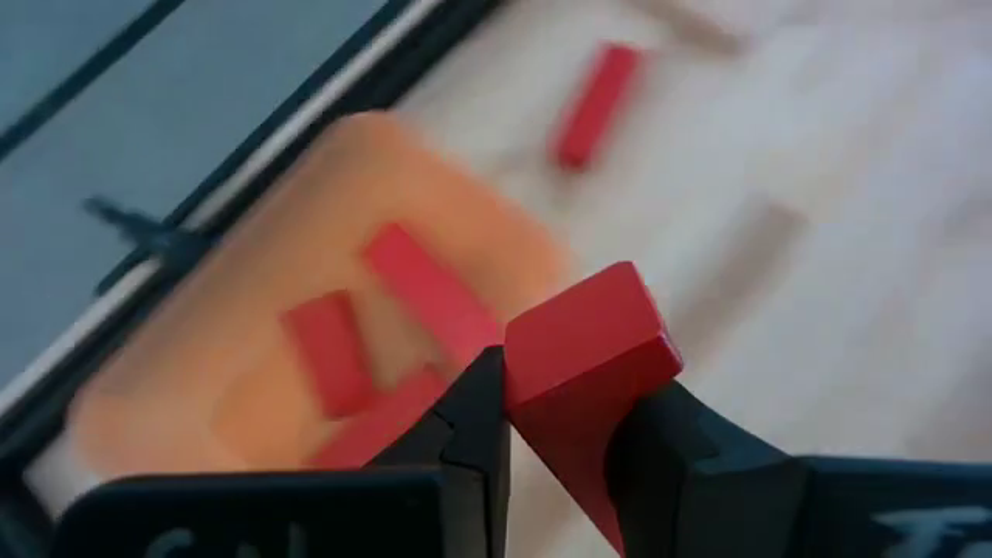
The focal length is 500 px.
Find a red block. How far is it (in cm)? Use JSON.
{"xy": [594, 357], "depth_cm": 8.5}
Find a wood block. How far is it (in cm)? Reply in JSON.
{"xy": [318, 323], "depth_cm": 25.5}
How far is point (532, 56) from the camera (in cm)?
30.5
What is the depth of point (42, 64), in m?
1.35
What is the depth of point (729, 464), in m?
0.06
